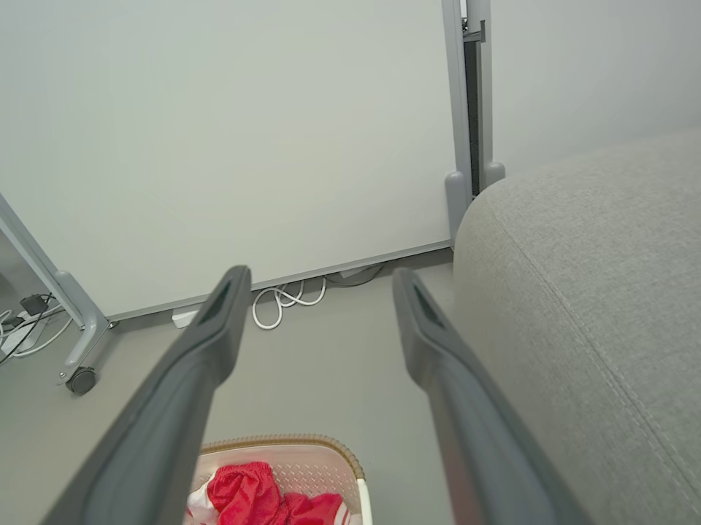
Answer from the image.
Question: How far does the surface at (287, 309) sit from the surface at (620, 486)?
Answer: 764 mm.

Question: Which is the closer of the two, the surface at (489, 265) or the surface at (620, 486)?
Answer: The surface at (620, 486).

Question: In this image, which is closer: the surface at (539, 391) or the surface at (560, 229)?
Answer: The surface at (539, 391).

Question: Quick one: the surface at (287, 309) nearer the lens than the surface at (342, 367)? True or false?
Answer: False.

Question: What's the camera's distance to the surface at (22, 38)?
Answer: 553 mm.

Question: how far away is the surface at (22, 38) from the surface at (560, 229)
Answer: 881 mm.

